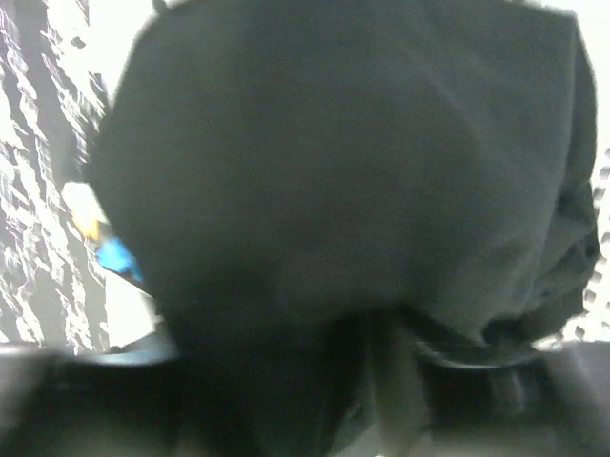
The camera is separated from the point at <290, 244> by 10.7 cm.
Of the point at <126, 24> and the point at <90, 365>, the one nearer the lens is the point at <90, 365>.
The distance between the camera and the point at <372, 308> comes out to 11.3 cm.
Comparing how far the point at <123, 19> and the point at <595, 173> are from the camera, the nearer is the point at <595, 173>.
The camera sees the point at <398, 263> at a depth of 11.6 cm.
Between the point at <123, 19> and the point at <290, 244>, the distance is 28.2 cm.
